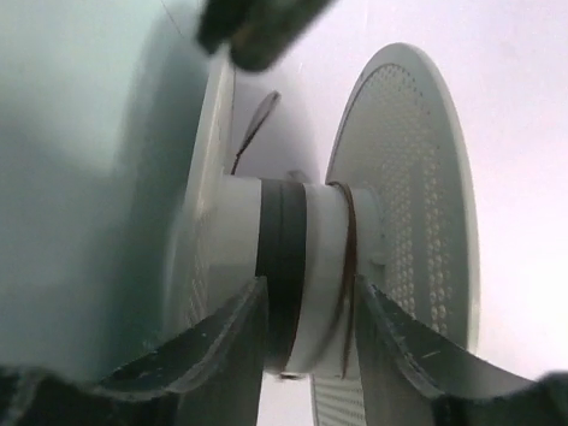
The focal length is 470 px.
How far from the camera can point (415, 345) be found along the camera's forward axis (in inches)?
3.35

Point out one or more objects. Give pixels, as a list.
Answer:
- thin brown wire (349, 255)

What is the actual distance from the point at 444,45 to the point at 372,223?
164mm

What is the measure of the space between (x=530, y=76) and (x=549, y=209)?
85 mm

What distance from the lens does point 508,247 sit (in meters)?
0.294

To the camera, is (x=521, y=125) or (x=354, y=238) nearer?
(x=354, y=238)

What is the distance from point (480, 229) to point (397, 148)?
0.154 m

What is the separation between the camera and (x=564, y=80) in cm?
28.7

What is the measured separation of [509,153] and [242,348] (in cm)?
24.7

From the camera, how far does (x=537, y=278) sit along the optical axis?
0.297 meters

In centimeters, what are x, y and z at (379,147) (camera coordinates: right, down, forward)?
(3.7, -2.5, 18.3)

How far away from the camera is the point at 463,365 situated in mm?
74

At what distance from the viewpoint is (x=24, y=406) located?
34 mm

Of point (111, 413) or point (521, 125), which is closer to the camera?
point (111, 413)

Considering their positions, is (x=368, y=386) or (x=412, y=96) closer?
(x=368, y=386)

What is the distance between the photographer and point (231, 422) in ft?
0.307

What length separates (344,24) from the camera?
281mm

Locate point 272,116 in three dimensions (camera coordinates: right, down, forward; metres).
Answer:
(-0.006, -0.058, 0.284)
